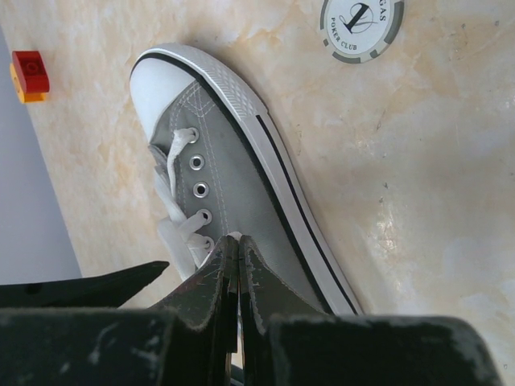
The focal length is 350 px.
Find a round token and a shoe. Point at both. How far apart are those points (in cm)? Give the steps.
Round token: pixel (359, 23), depth ≈ 15.6 cm
Shoe: pixel (226, 185), depth ≈ 20.2 cm
Offset across the image ≈ 9.5 cm
Depth offset = 20.2 - 15.6 = 4.6 cm
Straight-line distance = √(offset across the image² + depth offset²) = √(9.5² + 4.6²) = 10.6 cm
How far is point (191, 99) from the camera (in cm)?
20.8
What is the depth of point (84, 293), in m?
0.214
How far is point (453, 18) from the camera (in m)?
0.132
